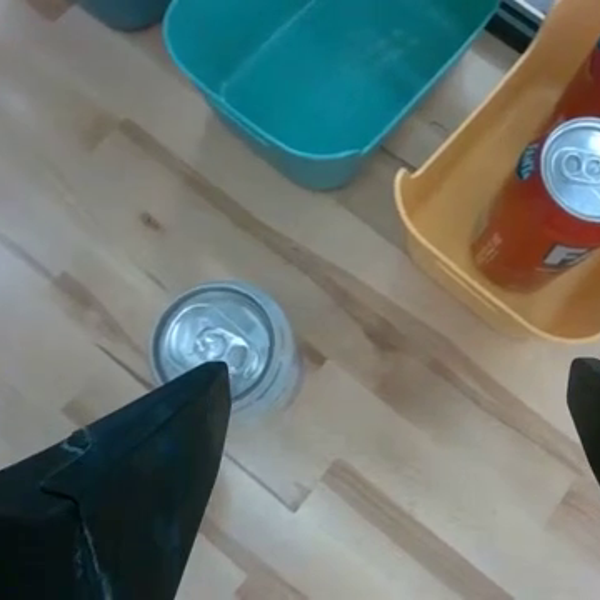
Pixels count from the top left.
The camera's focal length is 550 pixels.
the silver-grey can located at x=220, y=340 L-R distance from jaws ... left 7.2cm
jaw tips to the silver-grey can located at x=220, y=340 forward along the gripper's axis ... 11.8cm
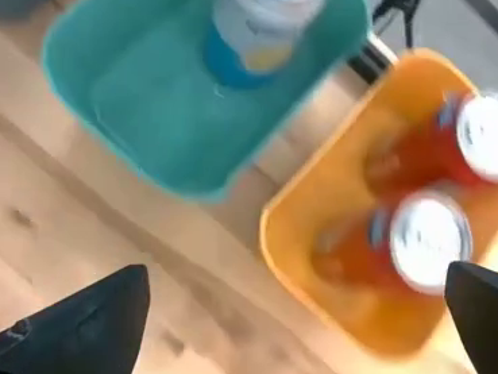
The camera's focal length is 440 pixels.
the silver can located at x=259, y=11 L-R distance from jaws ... left 1.5cm
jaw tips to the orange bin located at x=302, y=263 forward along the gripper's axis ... 22.6cm
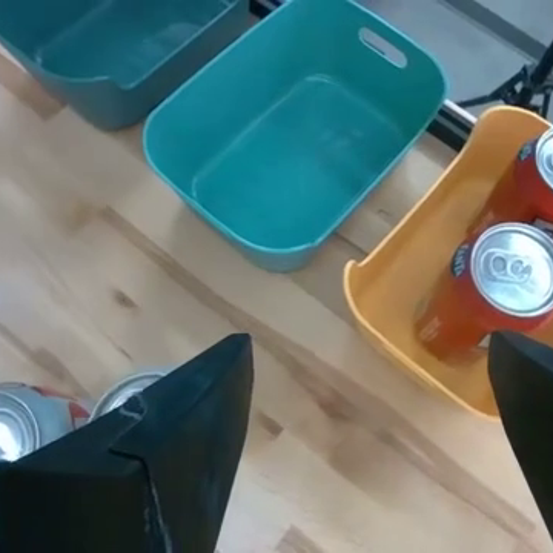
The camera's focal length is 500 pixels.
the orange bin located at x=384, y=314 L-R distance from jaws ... right 2.6cm
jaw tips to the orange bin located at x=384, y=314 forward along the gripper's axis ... 25.3cm
